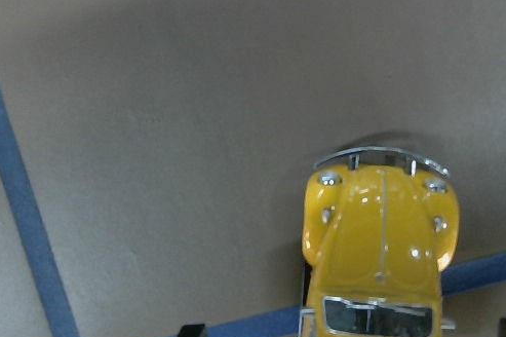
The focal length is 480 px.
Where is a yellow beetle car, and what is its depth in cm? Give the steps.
Position in the image: (382, 204)
Endpoints: (310, 276), (440, 285)
Size in the image = √((440 − 310)² + (285 − 276)²) = 130 px
Actual size ≈ 3.8 cm
Depth = focal length × actual size ÷ size in the image = 480 × 3.8 ÷ 130 = 14.0 cm
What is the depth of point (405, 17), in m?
0.16
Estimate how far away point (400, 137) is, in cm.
16.4
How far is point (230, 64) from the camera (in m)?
0.16
